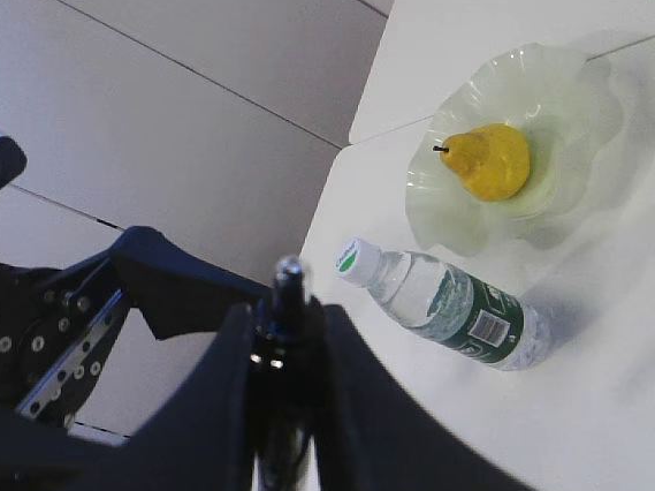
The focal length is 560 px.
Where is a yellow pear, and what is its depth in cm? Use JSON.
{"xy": [487, 156], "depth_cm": 51.8}
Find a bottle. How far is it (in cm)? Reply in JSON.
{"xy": [436, 300], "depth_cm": 41.2}
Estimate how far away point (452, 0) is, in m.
0.84
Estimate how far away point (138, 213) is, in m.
1.28
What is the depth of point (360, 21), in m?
1.59
